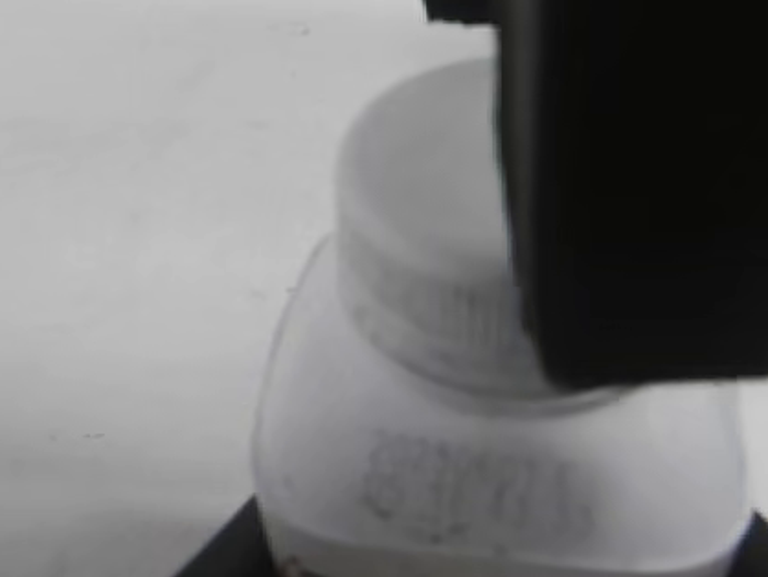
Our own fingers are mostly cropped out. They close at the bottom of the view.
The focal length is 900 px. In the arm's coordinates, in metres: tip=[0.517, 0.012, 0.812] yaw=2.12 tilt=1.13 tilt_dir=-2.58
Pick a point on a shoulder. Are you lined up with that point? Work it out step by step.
Shoulder: pixel (476, 491)
Where the gripper would land if it went straight down: (492, 553)
Offset right in the picture ≈ -0.002 m
Offset up in the picture ≈ -0.011 m (measured parallel to the ground, though from here the point appears above the landing spot)
Picture right, in the arm's axes = (cos(yaw), sin(yaw)) = (cos(2.12), sin(2.12)) = (-0.522, 0.853)
Picture up, in the arm's axes = (-sin(yaw), cos(yaw)) = (-0.853, -0.522)
Move = offset right * picture right + offset up * picture up = -0.002 * (-0.522, 0.853) + (-0.011) * (-0.853, -0.522) = (0.010, 0.004) m
Goal = tip + move = (0.517, 0.012) + (0.010, 0.004) = (0.527, 0.016) m
Length of the move = sqrt(0.010^2 + 0.004^2) = 0.011 m
Lined up (within 0.02 m)? 0.011 < 0.02, so yes
